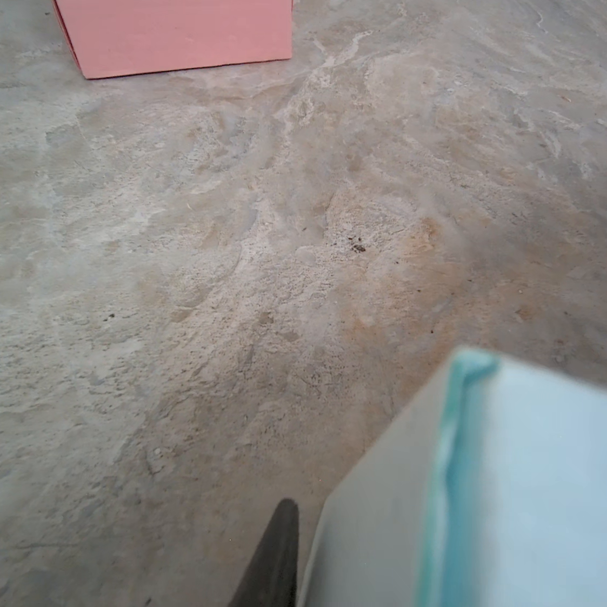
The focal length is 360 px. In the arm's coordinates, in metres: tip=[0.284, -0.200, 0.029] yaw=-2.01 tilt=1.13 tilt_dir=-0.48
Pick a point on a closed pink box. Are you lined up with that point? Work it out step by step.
Closed pink box: at (177, 18)
Going straight down, the gripper lands at: (313, 532)
Error right in the image ≈ -0.095 m
Error up in the image ≈ 0.271 m
Image right, in the arm's axes = (cos(yaw), sin(yaw)) = (cos(-2.01), sin(-2.01)) = (-0.425, -0.905)
Image up, in the arm's axes = (-sin(yaw), cos(yaw)) = (0.905, -0.425)
Move = error right × image right + error up × image up = -0.095 × (-0.425, -0.905) + 0.271 × (0.905, -0.425) = (0.286, -0.029) m
Goal = tip + move = (0.284, -0.200) + (0.286, -0.029) = (0.570, -0.229) m
Length of the move = √(0.286² + (-0.029)²) = 0.287 m
Lined up (within 0.02 m)? 0.287 ≥ 0.02, so no
